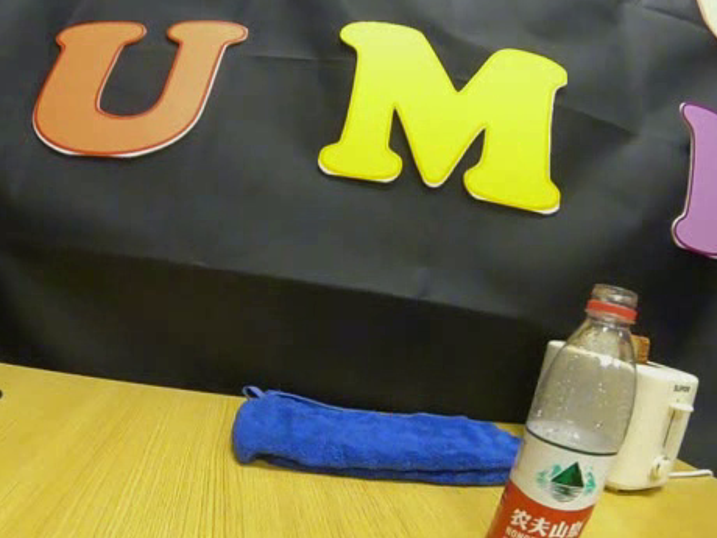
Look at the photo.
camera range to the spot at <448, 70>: 26 inches
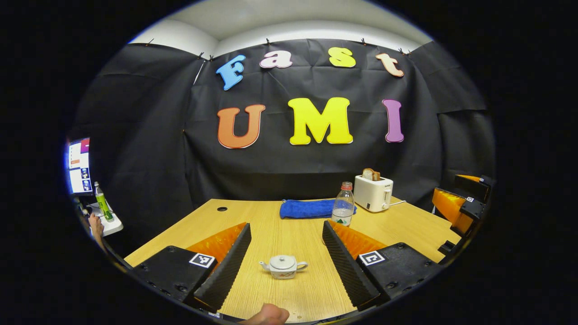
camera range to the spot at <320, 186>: 29 inches
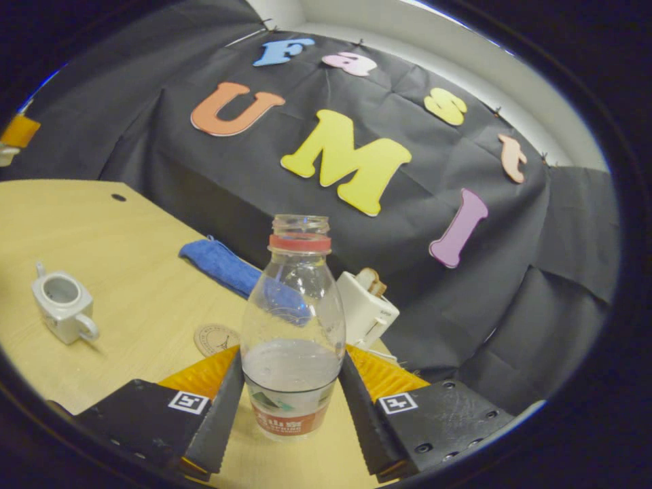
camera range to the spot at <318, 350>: 4 inches
